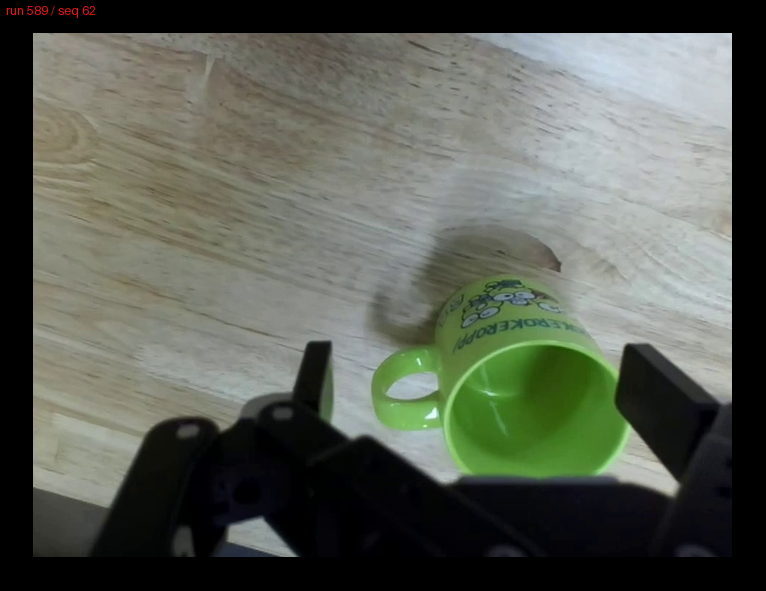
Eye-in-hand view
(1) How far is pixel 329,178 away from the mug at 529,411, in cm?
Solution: 18 cm.
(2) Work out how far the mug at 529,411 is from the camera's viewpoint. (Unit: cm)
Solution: 31 cm.
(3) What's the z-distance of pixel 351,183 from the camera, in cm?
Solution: 30 cm.
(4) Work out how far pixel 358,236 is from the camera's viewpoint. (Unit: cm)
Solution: 31 cm.
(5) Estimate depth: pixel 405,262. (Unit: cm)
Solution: 32 cm.
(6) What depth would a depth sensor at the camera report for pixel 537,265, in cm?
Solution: 32 cm.
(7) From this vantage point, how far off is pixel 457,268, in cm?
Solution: 32 cm.
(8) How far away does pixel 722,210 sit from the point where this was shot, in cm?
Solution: 30 cm.
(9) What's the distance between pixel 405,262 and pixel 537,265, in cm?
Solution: 8 cm.
